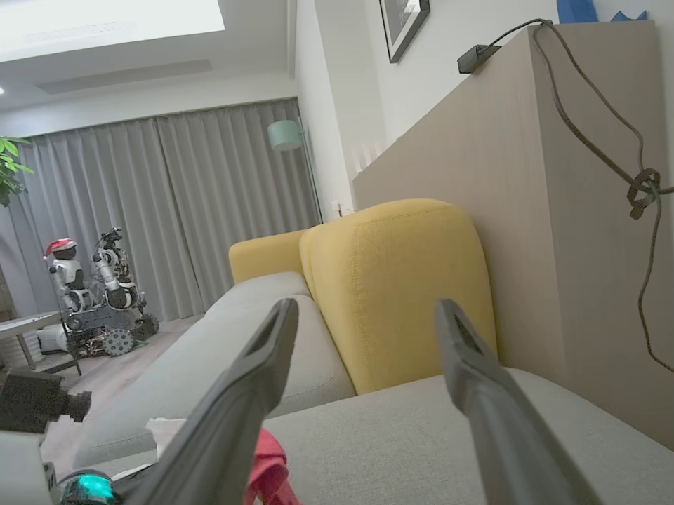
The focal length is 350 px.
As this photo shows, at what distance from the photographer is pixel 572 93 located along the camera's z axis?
1.731 ft

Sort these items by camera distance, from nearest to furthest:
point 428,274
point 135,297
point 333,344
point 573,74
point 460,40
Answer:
point 573,74 < point 428,274 < point 333,344 < point 460,40 < point 135,297

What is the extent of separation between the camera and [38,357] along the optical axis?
2918mm

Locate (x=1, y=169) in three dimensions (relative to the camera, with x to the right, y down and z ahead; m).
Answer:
(-2.632, -0.652, 2.874)

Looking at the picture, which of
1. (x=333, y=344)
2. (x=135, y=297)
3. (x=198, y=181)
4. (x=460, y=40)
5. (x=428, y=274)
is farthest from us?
(x=198, y=181)

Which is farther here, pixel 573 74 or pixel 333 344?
pixel 333 344

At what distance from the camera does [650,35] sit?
0.54 meters

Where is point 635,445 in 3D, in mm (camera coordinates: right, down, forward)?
(317, 205, 323)

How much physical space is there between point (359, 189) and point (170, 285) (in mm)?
2660

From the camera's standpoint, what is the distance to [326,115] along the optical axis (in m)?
2.29

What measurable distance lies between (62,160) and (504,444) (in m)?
4.50

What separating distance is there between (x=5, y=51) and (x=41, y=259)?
1763 mm

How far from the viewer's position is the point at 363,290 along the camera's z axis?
677mm

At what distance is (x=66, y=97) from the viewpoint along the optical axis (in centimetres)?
353.0

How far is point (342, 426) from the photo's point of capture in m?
0.47

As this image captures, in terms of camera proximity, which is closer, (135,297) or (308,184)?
(135,297)

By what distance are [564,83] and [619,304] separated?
37.6 cm

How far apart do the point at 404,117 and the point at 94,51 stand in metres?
2.79

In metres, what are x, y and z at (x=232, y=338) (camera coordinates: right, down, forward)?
(-0.325, 0.271, 1.095)

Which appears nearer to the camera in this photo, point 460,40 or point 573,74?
point 573,74

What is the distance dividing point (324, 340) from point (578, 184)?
0.73 metres

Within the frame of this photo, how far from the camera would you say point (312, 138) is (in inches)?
123.21

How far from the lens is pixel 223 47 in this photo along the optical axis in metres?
3.28
